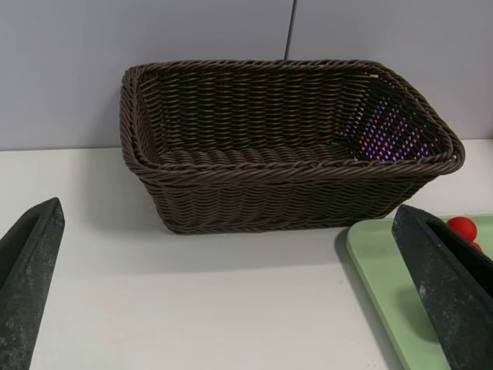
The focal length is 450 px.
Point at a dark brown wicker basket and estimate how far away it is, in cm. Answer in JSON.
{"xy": [291, 198], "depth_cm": 39.4}
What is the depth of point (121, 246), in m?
0.42
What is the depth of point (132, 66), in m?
0.48
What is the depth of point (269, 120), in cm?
51.8
